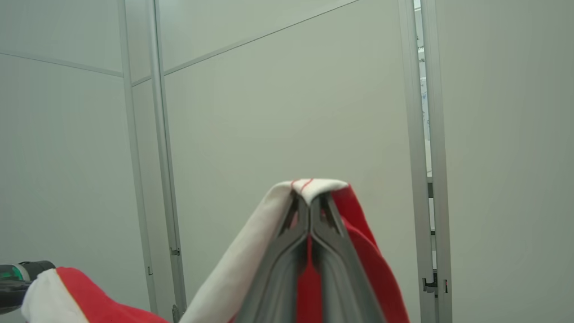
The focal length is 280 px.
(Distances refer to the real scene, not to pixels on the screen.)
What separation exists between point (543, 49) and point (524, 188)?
9.67 inches

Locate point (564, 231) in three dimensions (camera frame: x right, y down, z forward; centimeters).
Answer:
(49.2, 12.4, 45.0)

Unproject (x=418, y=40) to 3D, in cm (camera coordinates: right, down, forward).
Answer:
(26.2, -24.1, 54.2)

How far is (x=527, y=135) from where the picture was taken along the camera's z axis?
1.543ft

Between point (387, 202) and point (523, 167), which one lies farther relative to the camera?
point (387, 202)

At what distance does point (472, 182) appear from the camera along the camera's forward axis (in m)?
0.519

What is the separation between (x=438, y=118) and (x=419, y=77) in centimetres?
9.1

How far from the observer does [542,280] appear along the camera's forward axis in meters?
0.472

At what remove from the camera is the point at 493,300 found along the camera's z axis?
51.3cm

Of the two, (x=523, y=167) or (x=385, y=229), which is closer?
(x=523, y=167)

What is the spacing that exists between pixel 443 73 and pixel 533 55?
146 mm

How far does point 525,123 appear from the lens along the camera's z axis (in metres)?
0.470

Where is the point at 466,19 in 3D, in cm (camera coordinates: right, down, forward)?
(33.5, -26.5, 50.0)

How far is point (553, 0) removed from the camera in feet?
1.424

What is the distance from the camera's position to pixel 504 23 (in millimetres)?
473

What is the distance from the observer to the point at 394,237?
596 millimetres

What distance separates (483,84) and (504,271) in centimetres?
36.1

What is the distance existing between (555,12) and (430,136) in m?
0.283

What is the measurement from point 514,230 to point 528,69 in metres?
0.293

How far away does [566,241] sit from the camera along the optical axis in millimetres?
450
